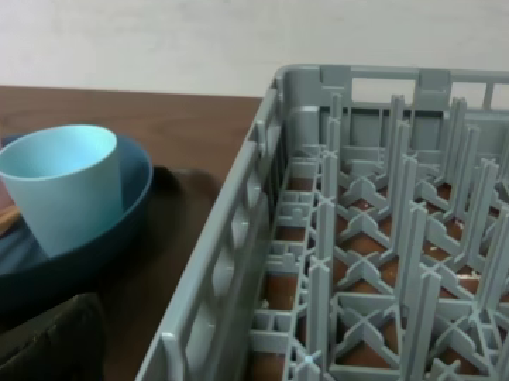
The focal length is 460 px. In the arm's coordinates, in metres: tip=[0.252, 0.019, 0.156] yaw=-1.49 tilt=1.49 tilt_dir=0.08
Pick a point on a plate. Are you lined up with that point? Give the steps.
Plate: pixel (3, 277)
Where the gripper would land if lowered straight down: below the image
Offset right in the image: about -0.185 m
Offset up in the image: about 0.131 m
Image right, in the arm's axes = (cos(yaw), sin(yaw)) = (cos(-1.49), sin(-1.49)) = (0.081, -0.997)
Image up, in the arm's axes = (-sin(yaw), cos(yaw)) = (0.997, 0.081)
Move = offset right * image right + offset up * image up = -0.185 * (0.081, -0.997) + 0.131 * (0.997, 0.081) = (0.116, 0.195) m
Goal = tip + move = (0.252, 0.019) + (0.116, 0.195) = (0.368, 0.214) m
Distance to move = sqrt(0.116^2 + 0.195^2) = 0.227 m
Lined up (within 0.02 m)? 0.227 >= 0.02, so no
